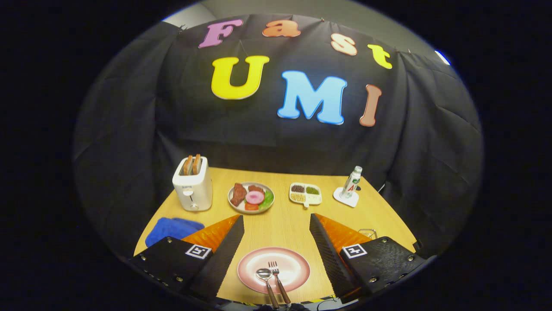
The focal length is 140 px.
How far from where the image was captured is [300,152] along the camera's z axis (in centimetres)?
81.3

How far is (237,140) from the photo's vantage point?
73.8 centimetres

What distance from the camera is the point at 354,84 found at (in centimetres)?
61.0

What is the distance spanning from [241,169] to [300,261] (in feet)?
2.148

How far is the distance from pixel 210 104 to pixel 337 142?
76.2 cm

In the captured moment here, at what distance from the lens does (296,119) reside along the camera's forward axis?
70.7 centimetres

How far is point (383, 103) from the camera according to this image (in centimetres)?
67.2

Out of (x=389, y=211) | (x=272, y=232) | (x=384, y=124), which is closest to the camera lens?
(x=272, y=232)

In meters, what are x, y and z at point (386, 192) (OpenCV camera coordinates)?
(0.887, 0.299, 0.911)

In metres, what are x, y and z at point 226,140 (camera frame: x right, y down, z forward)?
(-0.295, -0.132, 0.729)

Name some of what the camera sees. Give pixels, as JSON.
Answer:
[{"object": "plate", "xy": [297, 269]}, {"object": "wire holder", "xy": [367, 233]}]

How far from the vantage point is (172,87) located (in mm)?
516

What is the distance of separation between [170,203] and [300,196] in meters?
0.621

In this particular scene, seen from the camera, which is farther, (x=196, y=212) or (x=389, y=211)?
(x=389, y=211)

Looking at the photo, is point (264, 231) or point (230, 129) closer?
point (264, 231)

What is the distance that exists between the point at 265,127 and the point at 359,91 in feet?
1.975

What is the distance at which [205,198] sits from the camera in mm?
451

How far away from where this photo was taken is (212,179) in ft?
2.344
